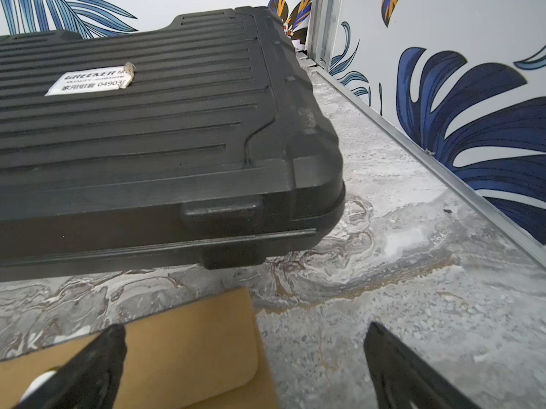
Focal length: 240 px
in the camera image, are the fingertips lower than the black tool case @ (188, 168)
Yes.
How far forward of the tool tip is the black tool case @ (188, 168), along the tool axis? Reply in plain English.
Counting only the direction the gripper points, the black tool case is ahead of the jaw tips by 62 mm.
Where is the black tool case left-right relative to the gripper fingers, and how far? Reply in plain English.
The lateral move that lines the hand up with the black tool case is 33 mm left.
